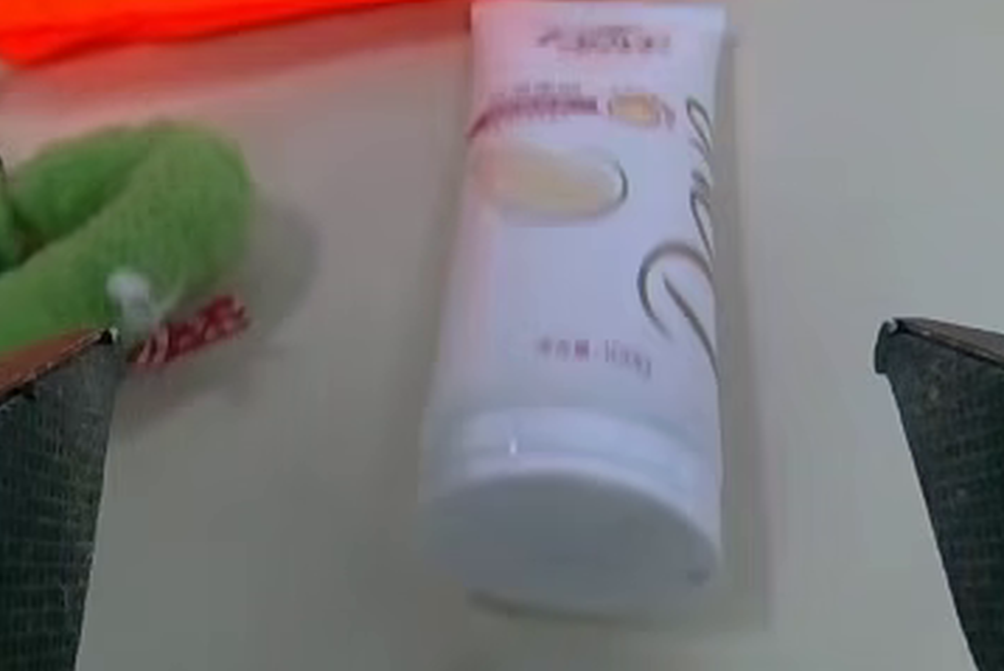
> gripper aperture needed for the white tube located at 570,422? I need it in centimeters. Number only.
4.4
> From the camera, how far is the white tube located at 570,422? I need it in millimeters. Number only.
152
